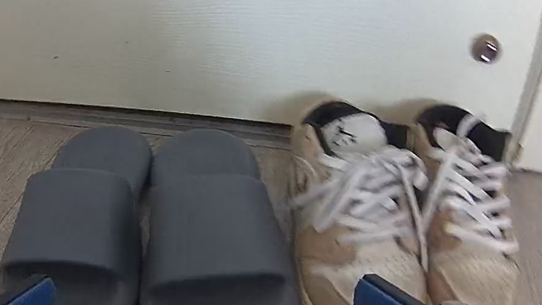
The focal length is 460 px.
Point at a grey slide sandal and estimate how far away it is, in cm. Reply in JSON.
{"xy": [218, 304], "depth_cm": 31.3}
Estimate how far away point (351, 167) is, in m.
0.345
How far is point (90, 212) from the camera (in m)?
0.337
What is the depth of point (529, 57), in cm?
39.1
